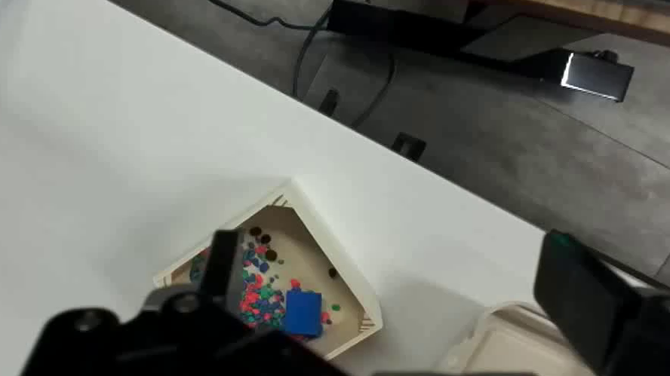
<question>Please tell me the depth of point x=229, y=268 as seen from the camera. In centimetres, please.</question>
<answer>13.1 centimetres from the camera.</answer>
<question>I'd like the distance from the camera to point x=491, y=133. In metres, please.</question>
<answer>Estimated at 1.437 metres.</answer>
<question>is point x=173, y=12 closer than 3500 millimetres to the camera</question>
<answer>Yes</answer>
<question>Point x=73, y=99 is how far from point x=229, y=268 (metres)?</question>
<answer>Best guess: 0.415 metres.</answer>
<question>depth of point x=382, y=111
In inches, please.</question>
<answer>The camera is 56.7 inches from point x=382, y=111.</answer>
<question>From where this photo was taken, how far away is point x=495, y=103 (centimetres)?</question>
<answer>That's 142.8 centimetres.</answer>
